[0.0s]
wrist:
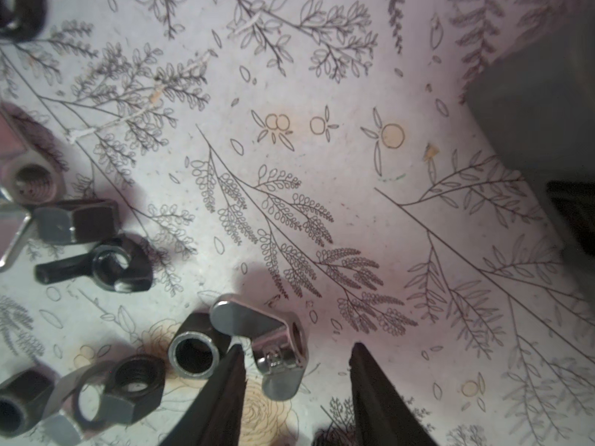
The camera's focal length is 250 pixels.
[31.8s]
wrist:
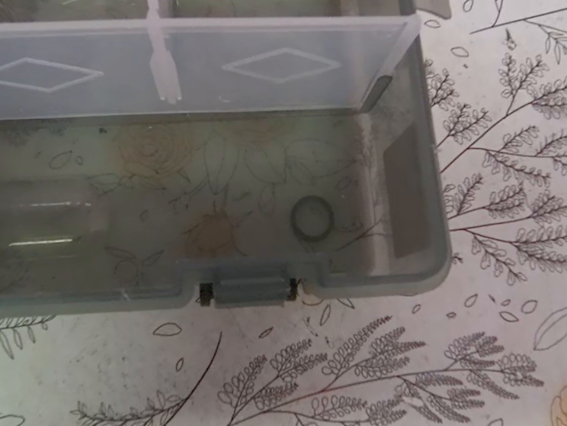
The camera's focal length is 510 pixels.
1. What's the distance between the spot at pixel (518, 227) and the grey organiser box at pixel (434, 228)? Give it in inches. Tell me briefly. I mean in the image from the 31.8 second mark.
Roughly 2.7 in.
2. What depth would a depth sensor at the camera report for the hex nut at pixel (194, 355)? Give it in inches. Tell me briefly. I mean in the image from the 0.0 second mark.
Looks like 4.0 in.
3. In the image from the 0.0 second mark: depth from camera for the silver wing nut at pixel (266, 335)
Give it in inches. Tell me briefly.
About 3.7 in.
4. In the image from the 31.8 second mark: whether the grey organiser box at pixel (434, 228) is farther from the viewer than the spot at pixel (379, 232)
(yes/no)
No
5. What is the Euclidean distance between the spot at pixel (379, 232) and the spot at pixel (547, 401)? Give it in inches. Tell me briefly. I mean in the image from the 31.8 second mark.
approx 3.1 in
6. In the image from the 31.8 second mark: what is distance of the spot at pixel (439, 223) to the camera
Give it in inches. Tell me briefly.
It's about 5.5 in away.
